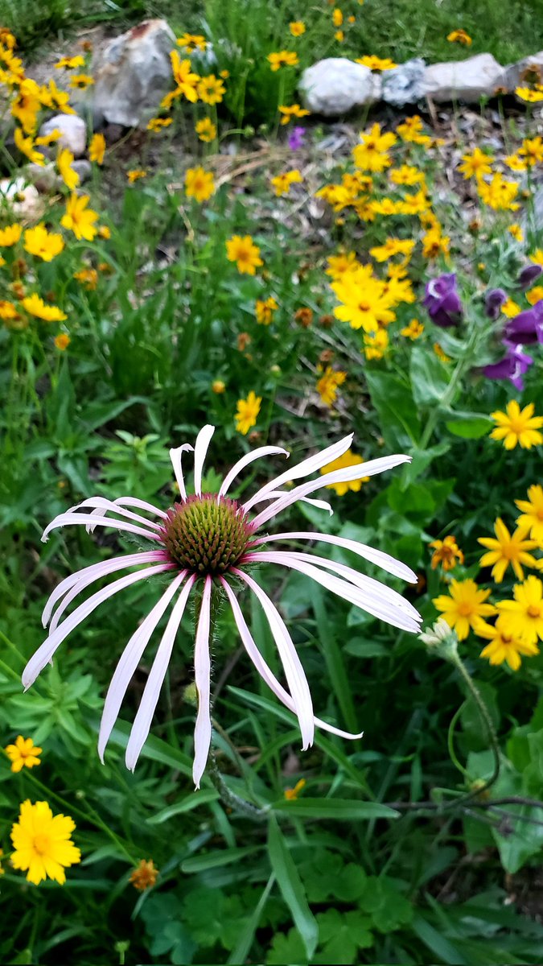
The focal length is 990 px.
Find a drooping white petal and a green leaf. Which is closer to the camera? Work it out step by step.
Drooping white petal: pixel (202, 685), depth ≈ 24.5 cm
Green leaf: pixel (292, 888), depth ≈ 33.9 cm
Compare the depths: 24.5 < 33.9
Answer: drooping white petal
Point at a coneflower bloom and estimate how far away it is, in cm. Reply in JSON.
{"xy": [211, 565], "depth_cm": 28.7}
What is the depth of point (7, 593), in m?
0.466
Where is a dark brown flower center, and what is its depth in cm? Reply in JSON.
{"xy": [207, 534], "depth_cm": 28.7}
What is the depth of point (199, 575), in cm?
28.7
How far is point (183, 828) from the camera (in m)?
0.429
